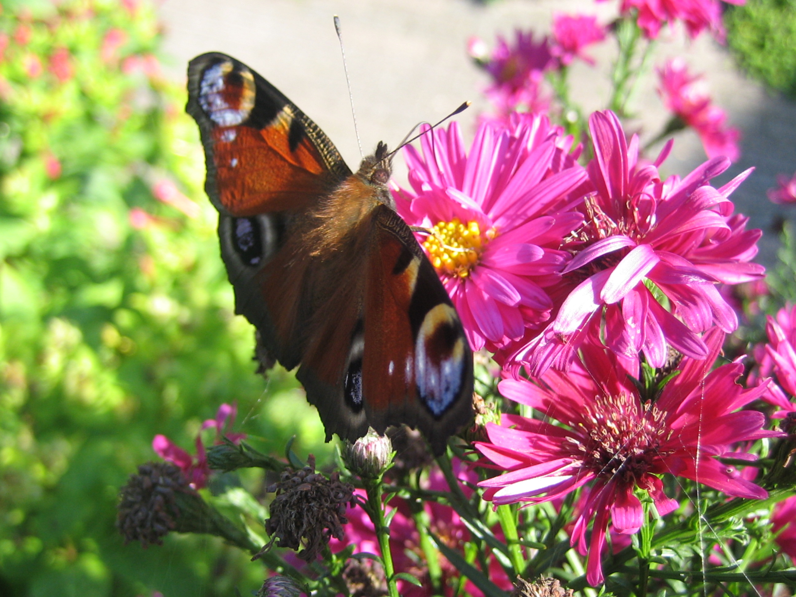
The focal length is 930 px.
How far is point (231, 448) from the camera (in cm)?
12.4
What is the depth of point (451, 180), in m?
0.121
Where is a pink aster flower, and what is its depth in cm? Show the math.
Location: (622, 441)
Opposite edges: (485, 465), (762, 415)
Span in the image = √((762 − 485)² + (465 − 415)²) = 281 px
True span ≈ 3.2 cm
Depth = focal length × true span / span in the image = 930 × 3.2 / 281 = 10.6 cm
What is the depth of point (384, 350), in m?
0.107
